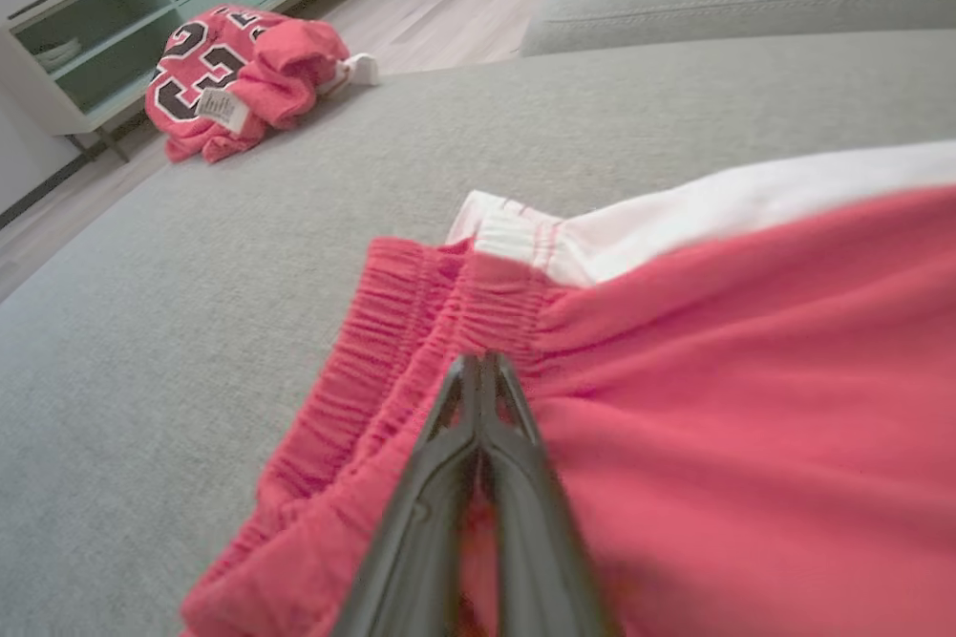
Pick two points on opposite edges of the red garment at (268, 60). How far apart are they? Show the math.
Physical size ≈ 16.4 cm
Endpoints: (150, 117), (333, 29)
Size in pixels = sqrt((333 - 150)^2 + (117 - 29)^2) = 203 px
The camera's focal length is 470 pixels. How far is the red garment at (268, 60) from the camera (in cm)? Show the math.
Distance = focal length * physical size / size in pixels = 470 * 16.4 / 203 = 38.0 cm
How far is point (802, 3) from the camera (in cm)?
33.6
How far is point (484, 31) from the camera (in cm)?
145.2
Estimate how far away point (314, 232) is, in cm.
22.0
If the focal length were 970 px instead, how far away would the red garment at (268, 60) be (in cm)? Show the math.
Distance = focal length * physical size / size in pixels = 970 * 16.4 / 203 = 78.4 cm
